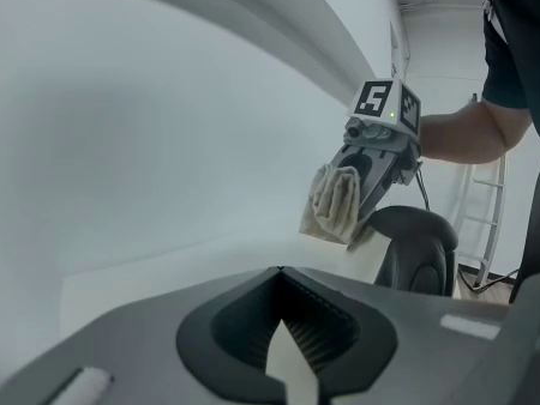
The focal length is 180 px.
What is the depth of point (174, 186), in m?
0.351
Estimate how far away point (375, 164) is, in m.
0.224
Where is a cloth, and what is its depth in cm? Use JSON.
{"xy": [329, 217], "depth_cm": 19.8}
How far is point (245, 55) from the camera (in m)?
0.396
